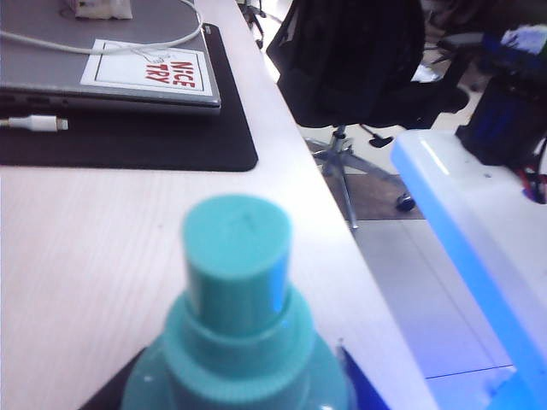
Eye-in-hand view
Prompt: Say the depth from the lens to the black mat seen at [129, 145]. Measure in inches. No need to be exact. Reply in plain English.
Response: The distance between the lens and the black mat seen at [129, 145] is 10 inches.

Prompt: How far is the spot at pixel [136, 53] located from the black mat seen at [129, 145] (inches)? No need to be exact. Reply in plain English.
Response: Going straight from the spot at pixel [136, 53] to the black mat seen at [129, 145] covers 4 inches.

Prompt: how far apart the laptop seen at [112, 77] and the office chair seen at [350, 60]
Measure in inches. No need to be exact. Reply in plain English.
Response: Between the laptop seen at [112, 77] and the office chair seen at [350, 60], the distance is 30 inches.

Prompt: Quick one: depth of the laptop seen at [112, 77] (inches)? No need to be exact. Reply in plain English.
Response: The z-distance from the camera to the laptop seen at [112, 77] is 11 inches.

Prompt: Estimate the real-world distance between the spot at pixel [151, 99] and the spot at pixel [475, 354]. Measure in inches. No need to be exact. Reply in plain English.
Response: As the crow flies, the spot at pixel [151, 99] to the spot at pixel [475, 354] is 40 inches.

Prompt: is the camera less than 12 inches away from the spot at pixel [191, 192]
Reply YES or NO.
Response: YES

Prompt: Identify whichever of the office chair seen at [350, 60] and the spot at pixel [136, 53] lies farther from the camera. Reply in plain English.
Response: Comparing the spot at pixel [136, 53] and the office chair seen at [350, 60], the more distant object is the office chair seen at [350, 60].

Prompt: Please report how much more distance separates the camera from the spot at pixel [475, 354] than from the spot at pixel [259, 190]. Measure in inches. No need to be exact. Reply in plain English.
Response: In this image, the spot at pixel [475, 354] is behind the spot at pixel [259, 190] by roughly 29 inches.

